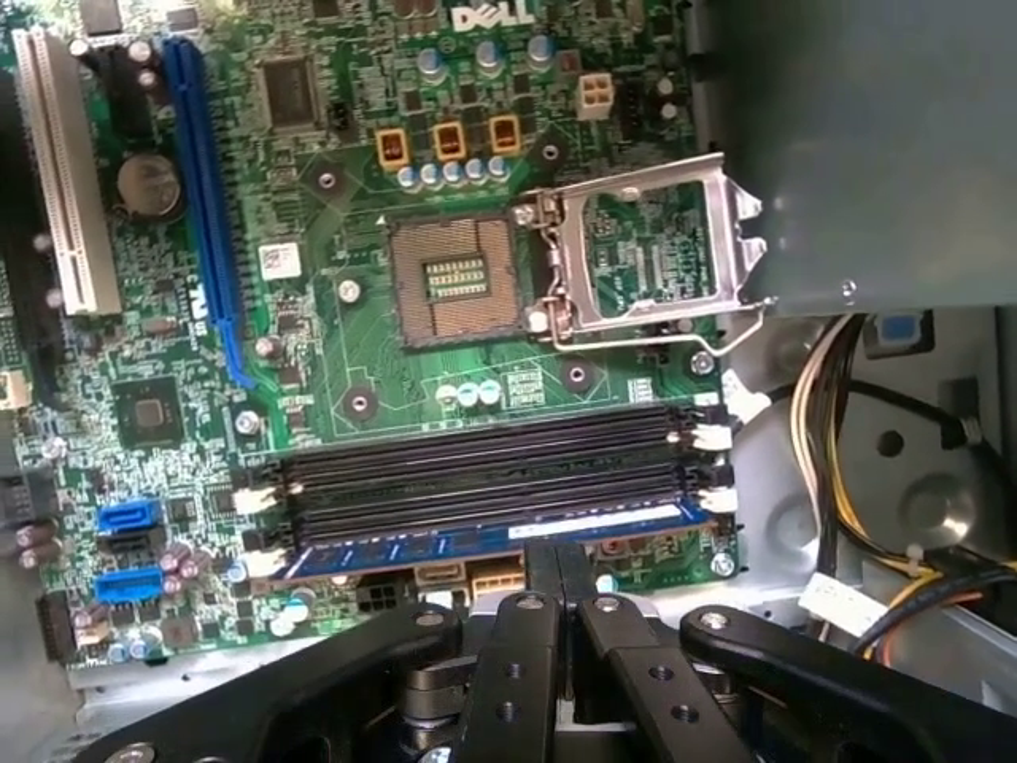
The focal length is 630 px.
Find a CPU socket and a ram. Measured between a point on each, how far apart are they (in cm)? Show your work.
CPU socket: pixel (456, 278), depth ~ 21.1 cm
Ram: pixel (477, 546), depth ~ 19.6 cm
Gap in the image plane ~ 8.6 cm
Depth gap = 21.1 - 19.6 = 1.5 cm
Total distance = sqrt(gap in the image plane**2 + depth gap**2) = sqrt(8.6**2 + 1.5**2) = 8.7 cm
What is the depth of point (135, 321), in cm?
20.9
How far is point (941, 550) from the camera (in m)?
0.203
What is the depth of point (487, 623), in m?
0.117
